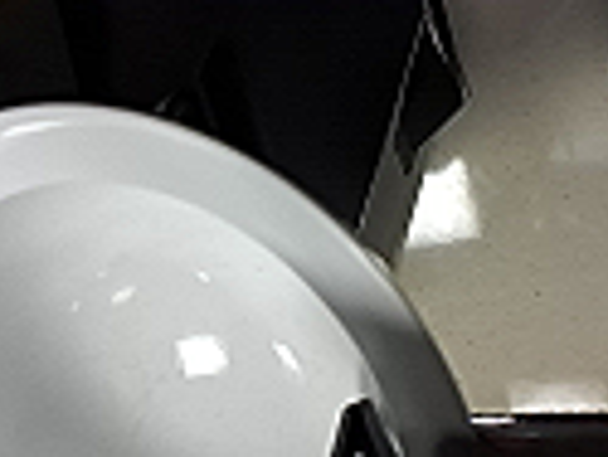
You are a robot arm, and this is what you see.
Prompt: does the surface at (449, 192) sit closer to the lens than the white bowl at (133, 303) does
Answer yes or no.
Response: no

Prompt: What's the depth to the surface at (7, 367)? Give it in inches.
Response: 6.2in

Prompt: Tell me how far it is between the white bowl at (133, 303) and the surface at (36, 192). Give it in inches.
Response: 1.8in

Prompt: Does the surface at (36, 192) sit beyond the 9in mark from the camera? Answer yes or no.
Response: no

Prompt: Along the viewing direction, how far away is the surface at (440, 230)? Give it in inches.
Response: 28.2in

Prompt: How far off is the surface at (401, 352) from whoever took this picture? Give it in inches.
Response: 4.2in

